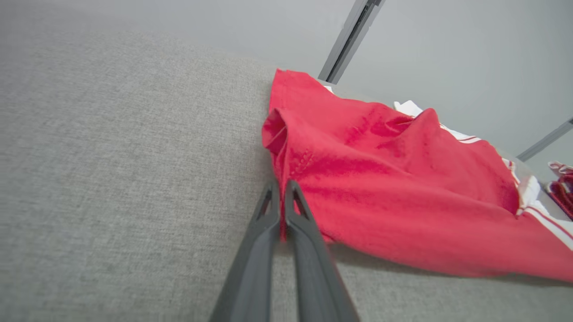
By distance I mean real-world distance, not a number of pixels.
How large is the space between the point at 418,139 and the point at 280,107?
15.7 centimetres

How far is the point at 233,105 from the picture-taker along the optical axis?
20.0 cm

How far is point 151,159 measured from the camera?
133 mm

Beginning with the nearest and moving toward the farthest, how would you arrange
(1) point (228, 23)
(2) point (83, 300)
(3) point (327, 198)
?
(2) point (83, 300)
(3) point (327, 198)
(1) point (228, 23)

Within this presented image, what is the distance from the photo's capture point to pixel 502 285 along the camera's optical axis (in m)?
0.176

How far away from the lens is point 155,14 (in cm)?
52.0

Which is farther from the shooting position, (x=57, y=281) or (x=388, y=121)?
(x=388, y=121)

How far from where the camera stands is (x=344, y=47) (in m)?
0.634

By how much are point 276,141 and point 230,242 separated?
78 millimetres

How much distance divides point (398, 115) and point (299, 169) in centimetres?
19.1

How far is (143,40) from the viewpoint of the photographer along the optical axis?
235 millimetres

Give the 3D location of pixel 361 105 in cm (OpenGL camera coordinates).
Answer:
(9.4, 8.3, -27.4)

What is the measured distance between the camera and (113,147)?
12.9 cm

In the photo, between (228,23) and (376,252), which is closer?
(376,252)

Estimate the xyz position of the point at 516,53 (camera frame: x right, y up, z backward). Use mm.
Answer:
(717, 372, -636)

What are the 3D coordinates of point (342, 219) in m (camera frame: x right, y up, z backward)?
(0.037, -0.032, -0.145)

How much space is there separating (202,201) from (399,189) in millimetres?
141

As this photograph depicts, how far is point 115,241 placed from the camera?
0.326ft

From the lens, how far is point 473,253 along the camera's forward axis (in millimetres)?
159

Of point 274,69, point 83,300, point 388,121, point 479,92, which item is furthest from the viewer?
point 479,92

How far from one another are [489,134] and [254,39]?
1.000m

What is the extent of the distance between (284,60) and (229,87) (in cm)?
47.8

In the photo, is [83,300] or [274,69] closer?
[83,300]
